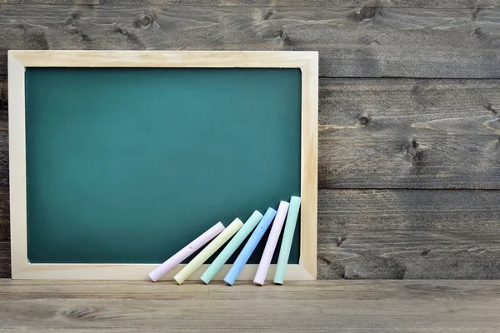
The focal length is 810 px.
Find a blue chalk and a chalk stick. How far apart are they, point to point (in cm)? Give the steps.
Blue chalk: at (249, 246), depth ≈ 73.0 cm
Chalk stick: at (287, 240), depth ≈ 73.4 cm
Offset in the image plane ≈ 3.4 cm
Depth offset = 73.4 - 73.0 = 0.4 cm
Distance = sqrt(offset in the image plane^2 + depth offset^2) = sqrt(3.4^2 + 0.4^2) = 3.4 cm
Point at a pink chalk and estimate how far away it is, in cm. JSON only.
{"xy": [271, 243], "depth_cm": 73.1}
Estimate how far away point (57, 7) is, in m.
0.747
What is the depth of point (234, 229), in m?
0.732
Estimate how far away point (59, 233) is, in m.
0.741
